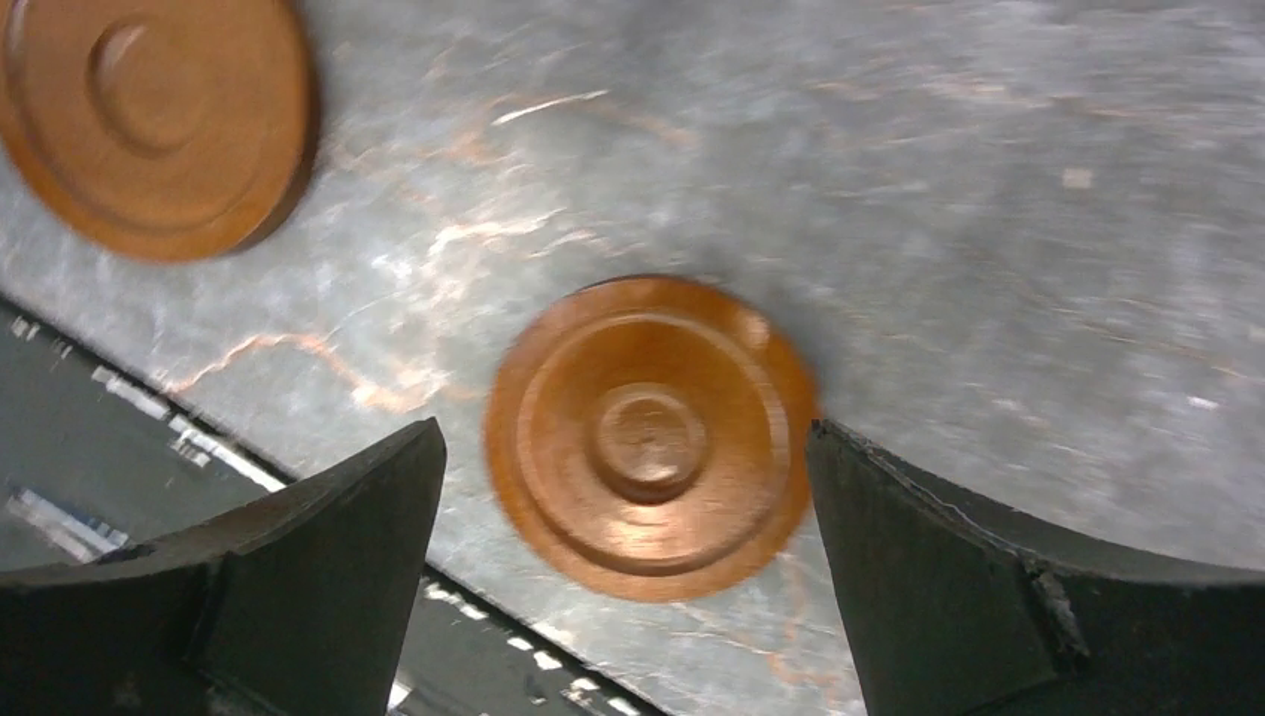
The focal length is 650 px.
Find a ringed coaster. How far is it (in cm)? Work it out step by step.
Position in the image: (652, 409)
Opposite edges: (635, 599), (662, 277)
Apparent size = √((662 - 635)² + (599 - 277)²) = 323 px
True size ≈ 10.8 cm
Distance from the camera = focal length × true size / apparent size = 650 × 10.8 / 323 = 21.7 cm
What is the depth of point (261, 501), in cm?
9.6
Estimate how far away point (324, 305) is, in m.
0.219
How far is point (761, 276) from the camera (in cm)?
20.0
